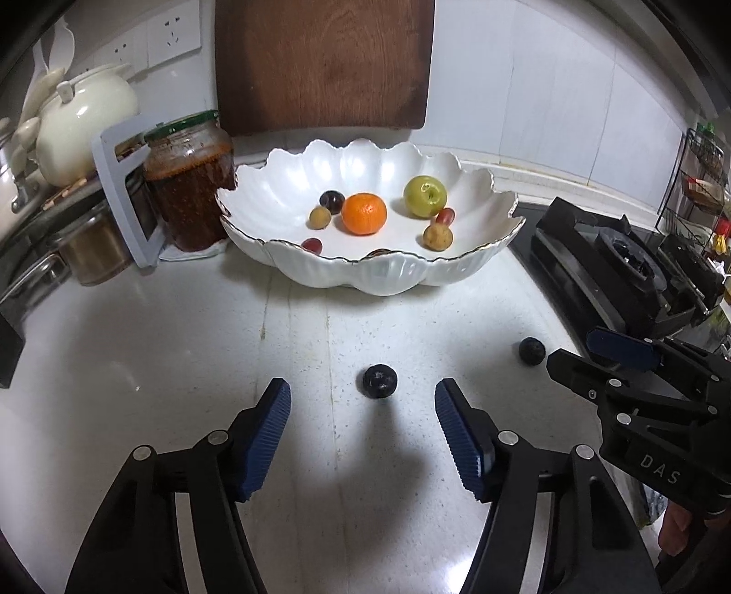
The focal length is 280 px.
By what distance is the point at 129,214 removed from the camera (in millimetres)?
190

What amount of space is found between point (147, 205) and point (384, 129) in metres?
0.322

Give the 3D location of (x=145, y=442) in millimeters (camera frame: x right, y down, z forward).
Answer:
(-146, 89, 131)

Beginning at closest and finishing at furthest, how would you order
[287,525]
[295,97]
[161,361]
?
[287,525] → [161,361] → [295,97]

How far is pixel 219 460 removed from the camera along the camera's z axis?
0.066 meters

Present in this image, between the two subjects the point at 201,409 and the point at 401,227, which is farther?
the point at 401,227

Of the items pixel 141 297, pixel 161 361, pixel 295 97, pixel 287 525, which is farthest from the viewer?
pixel 295 97

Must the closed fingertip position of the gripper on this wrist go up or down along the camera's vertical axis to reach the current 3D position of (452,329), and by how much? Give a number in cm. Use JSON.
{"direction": "up", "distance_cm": 2.0}

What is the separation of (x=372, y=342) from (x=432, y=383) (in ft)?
0.167

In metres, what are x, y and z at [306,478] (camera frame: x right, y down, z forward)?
(-0.030, 0.092, 0.131)

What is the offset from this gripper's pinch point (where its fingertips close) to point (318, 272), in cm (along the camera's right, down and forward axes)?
(-2.6, -5.8, 3.6)

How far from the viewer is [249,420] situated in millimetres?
84

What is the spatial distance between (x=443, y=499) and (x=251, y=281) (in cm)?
22.3

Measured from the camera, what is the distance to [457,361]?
7.31 inches

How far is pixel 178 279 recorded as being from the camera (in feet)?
0.788

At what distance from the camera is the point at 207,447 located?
6.8 cm

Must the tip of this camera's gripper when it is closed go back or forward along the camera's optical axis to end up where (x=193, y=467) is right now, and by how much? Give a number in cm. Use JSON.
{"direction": "back", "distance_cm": 7.1}

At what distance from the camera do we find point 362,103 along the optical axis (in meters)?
0.280

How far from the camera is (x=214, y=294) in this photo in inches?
8.92

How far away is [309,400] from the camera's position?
0.165m

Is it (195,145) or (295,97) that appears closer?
(195,145)

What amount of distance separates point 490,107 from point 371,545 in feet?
1.677

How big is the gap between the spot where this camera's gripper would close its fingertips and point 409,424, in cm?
5.0

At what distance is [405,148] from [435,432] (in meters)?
0.342

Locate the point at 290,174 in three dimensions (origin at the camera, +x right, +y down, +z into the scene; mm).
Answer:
(-86, -164, 303)

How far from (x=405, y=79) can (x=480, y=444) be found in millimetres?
376

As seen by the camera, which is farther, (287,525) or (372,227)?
(372,227)
